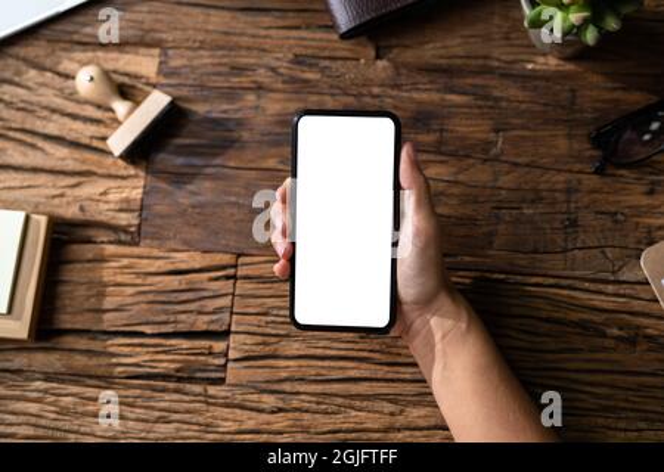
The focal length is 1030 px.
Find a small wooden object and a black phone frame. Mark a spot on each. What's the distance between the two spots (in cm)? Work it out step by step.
Small wooden object: at (121, 106), depth ≈ 74.8 cm
Black phone frame: at (396, 219), depth ≈ 69.2 cm
Gap in the image plane ≈ 21.2 cm
Depth gap = 74.8 - 69.2 = 5.6 cm
Total distance = √(gap in the image plane² + depth gap²) = √(21.2² + 5.6²) = 21.9 cm
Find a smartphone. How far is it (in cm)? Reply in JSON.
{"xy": [346, 220], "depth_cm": 69.2}
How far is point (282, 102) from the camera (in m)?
0.765
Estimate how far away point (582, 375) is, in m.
0.736
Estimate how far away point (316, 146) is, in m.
0.691
